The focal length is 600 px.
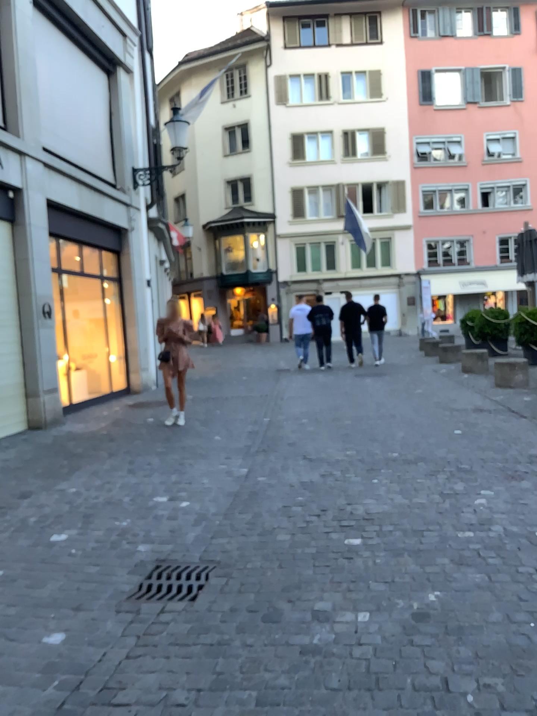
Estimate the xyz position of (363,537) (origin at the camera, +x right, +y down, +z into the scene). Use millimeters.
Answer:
(566, 1098, 3529)

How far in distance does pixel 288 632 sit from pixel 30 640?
1.12 metres

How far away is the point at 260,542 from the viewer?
358 centimetres

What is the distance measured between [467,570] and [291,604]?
0.92m

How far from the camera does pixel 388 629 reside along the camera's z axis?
2.47 m

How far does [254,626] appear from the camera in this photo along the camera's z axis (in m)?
2.59

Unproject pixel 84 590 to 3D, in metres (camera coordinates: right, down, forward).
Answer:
(-0.94, 1.23, 3.09)

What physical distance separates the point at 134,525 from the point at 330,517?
1.30m

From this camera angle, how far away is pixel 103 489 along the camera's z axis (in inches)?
190

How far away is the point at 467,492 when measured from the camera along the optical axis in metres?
4.21

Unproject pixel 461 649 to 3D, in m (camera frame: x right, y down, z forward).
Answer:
(0.74, 1.14, 2.30)

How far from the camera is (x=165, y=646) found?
249cm

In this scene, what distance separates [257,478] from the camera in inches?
194

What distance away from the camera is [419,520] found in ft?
12.3

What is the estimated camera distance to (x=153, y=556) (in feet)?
11.4
